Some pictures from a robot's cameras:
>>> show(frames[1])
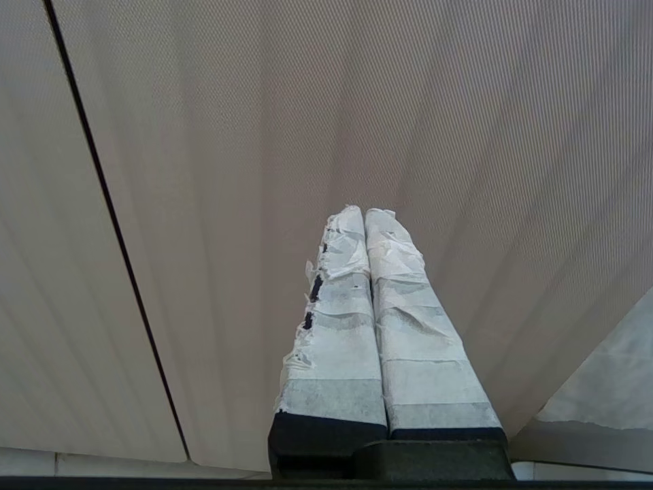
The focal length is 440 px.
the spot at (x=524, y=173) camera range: 10.9 inches
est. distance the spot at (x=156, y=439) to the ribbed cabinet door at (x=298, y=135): 20.9 inches
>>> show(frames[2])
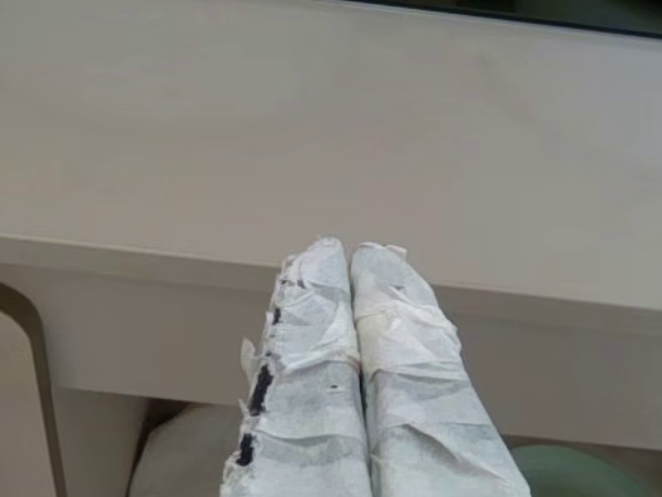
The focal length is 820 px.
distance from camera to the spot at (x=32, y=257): 12.7 inches
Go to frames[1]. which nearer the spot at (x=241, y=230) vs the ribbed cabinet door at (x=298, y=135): the ribbed cabinet door at (x=298, y=135)
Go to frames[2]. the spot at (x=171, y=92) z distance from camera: 16.6 inches
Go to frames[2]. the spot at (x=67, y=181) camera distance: 13.9 inches
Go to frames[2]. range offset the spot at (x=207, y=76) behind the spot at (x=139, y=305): 3.8 inches
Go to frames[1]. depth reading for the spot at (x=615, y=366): 16.7 inches
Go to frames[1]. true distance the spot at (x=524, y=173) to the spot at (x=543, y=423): 14.3 inches
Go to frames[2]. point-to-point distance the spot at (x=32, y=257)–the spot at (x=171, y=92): 5.3 inches
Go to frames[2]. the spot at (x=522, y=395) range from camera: 14.8 inches
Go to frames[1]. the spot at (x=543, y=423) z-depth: 19.9 inches
